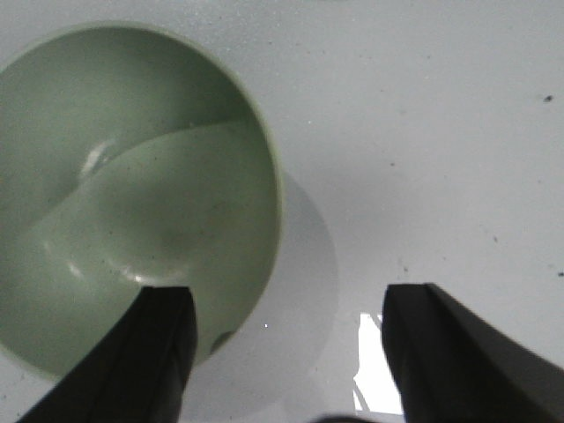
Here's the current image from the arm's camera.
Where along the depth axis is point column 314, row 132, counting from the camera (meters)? 0.217 m
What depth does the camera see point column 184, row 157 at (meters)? 0.222 m
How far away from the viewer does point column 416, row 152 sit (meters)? 0.213 m
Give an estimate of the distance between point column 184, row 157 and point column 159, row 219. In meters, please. 0.034 m
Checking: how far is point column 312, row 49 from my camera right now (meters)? 0.220 m
